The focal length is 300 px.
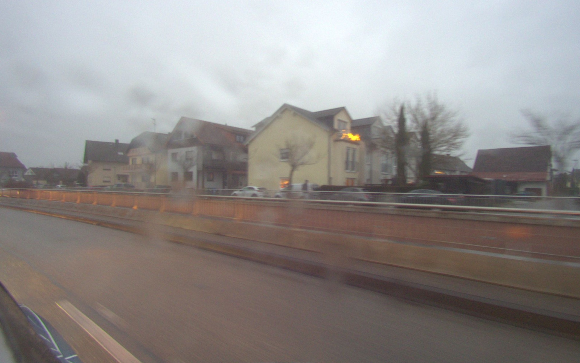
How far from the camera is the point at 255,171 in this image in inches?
1293

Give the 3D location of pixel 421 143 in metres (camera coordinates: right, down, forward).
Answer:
(11.97, -3.14, 26.46)

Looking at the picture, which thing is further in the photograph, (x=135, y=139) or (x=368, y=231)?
(x=135, y=139)

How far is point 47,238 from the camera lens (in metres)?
8.49

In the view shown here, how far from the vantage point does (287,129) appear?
99.1 ft

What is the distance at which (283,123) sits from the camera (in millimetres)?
30538

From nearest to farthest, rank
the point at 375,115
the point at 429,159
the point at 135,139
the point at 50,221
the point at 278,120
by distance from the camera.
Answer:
the point at 50,221 < the point at 429,159 < the point at 375,115 < the point at 278,120 < the point at 135,139

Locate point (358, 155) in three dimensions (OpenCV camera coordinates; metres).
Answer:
(7.16, -2.42, 29.73)

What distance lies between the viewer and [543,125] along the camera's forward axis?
1140 cm

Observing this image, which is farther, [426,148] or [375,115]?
[375,115]

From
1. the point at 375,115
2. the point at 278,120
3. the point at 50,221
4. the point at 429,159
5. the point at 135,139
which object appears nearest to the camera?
the point at 50,221

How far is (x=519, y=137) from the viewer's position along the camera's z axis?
40.0ft

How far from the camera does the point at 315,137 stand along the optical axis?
1108 inches

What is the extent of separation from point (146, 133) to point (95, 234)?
45.7 m

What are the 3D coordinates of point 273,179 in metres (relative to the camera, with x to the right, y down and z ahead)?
(-1.26, -0.10, 31.23)

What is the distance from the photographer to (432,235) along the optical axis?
493 inches

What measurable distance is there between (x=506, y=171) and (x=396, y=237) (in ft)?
170

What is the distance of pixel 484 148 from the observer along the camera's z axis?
57.6 m

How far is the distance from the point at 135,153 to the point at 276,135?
3083 cm

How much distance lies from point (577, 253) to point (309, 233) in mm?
10586

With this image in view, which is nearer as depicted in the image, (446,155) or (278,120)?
(446,155)

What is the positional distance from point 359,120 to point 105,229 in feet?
95.4

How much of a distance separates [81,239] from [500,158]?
212 ft
